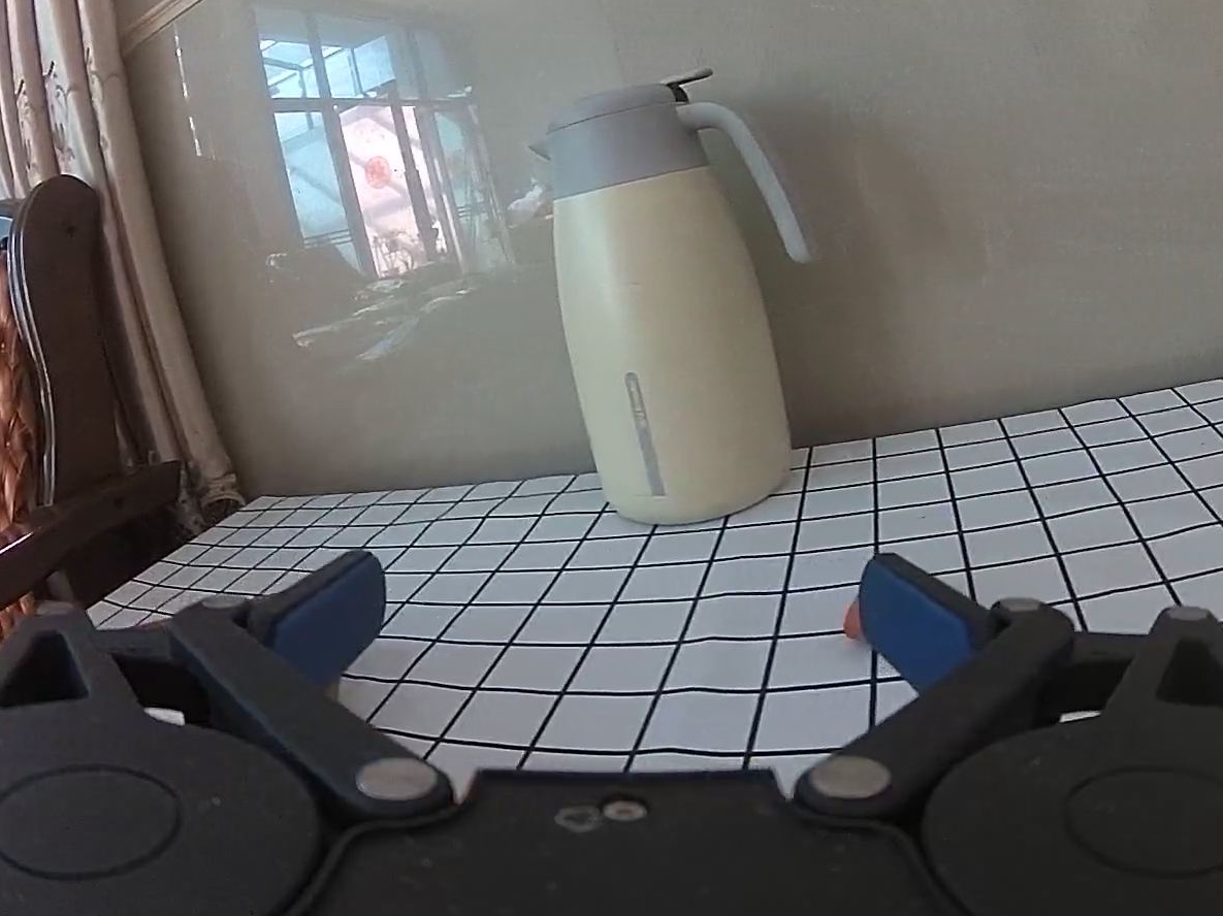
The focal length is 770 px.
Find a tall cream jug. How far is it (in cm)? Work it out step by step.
Location: (658, 294)
Endpoints: (643, 86), (735, 511)
Span in the image = sqrt((735 - 643)^2 + (511 - 86)^2) = 435 px
Real span: about 26.5 cm
Distance from the camera = focal length * real span / span in the image = 770 * 26.5 / 435 = 46.9 cm
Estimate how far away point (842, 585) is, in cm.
36.7
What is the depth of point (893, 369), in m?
0.549
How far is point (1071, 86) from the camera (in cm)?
45.4
